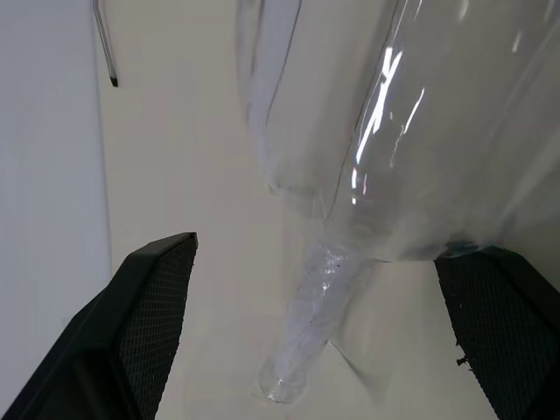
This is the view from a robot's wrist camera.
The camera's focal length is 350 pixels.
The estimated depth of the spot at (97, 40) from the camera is 39.6 cm.
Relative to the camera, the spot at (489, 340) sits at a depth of 7.4 cm.
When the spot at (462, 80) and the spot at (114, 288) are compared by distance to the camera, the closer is the spot at (114, 288).
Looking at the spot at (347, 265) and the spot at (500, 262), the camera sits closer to the spot at (500, 262).
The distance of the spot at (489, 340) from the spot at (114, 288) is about 7.8 cm.
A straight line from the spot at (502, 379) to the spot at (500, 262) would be 2.4 cm long.
